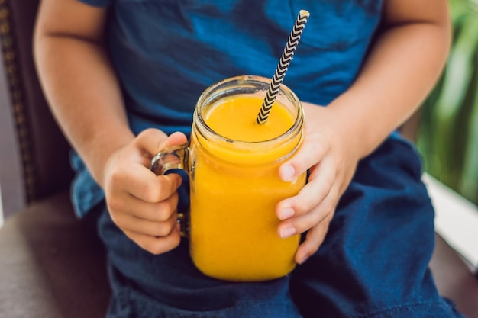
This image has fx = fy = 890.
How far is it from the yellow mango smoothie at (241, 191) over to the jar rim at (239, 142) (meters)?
The distance is about 0.037 m.
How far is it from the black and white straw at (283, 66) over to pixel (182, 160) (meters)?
The distance is about 0.107 m.
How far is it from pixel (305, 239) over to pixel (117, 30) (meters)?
The distance is about 0.242 m.
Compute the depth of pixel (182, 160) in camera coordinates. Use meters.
0.616 m from the camera.
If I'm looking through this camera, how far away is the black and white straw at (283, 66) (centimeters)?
It's 55.5 cm away.
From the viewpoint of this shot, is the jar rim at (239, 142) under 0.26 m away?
no
